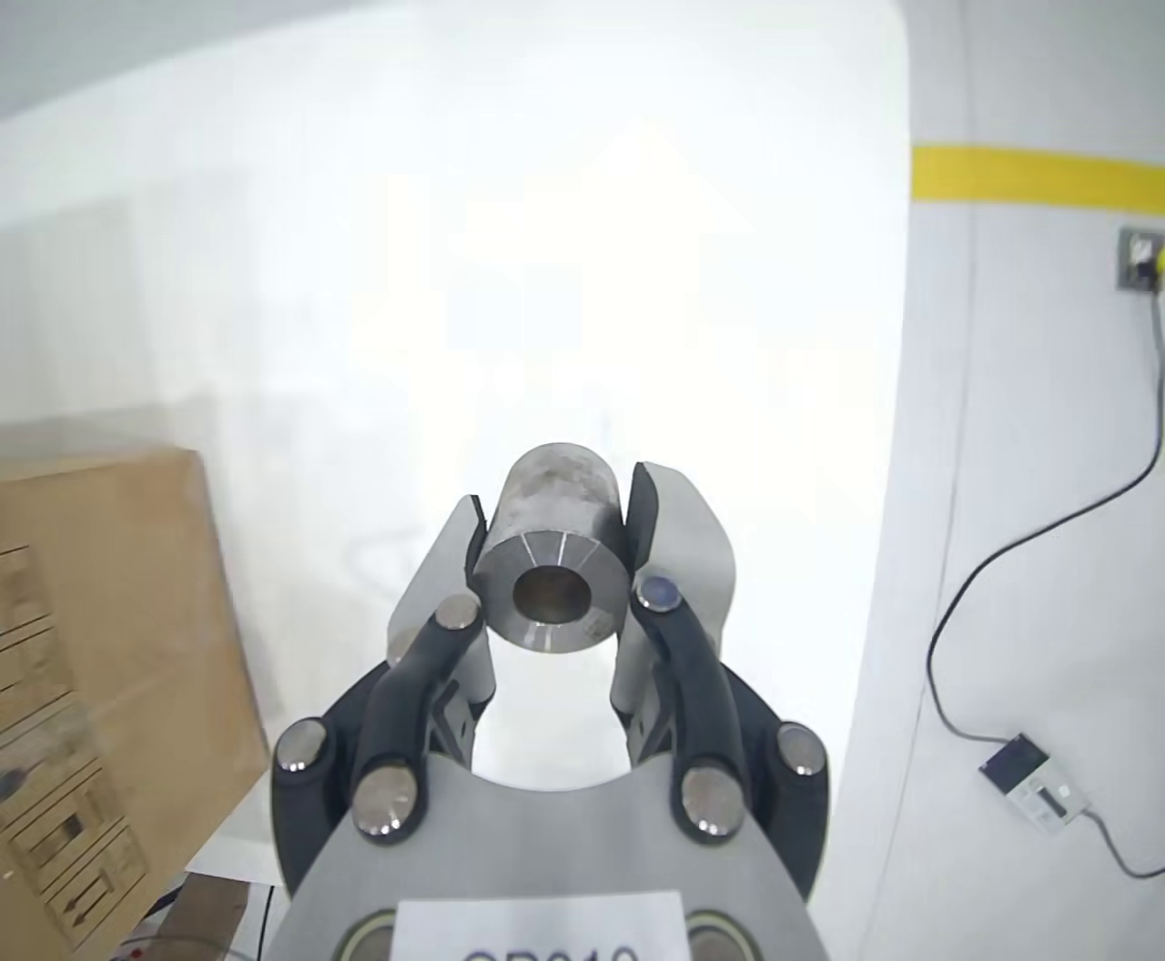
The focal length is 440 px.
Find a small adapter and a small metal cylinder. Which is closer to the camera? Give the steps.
Small adapter: pixel (1025, 775), depth ≈ 84.0 cm
Small metal cylinder: pixel (552, 581), depth ≈ 9.7 cm
Comparison: 9.7 < 84.0
Closer to the camera: small metal cylinder
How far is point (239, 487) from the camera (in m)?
0.268
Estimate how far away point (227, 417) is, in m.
0.260
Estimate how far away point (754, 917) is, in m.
0.050
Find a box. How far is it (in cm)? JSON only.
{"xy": [131, 735], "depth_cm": 20.9}
